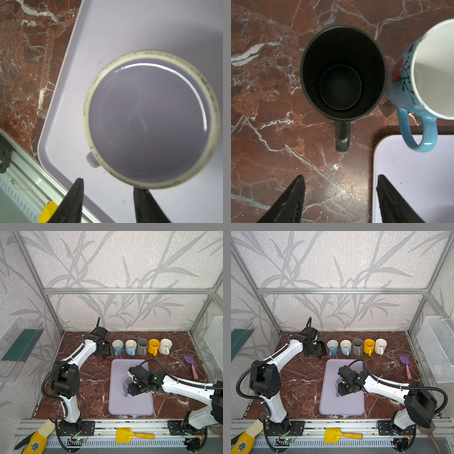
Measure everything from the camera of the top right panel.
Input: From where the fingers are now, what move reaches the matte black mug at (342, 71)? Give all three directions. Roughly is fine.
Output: Should be 1 centimeter to the right, 5 centimeters up and 15 centimeters forward.
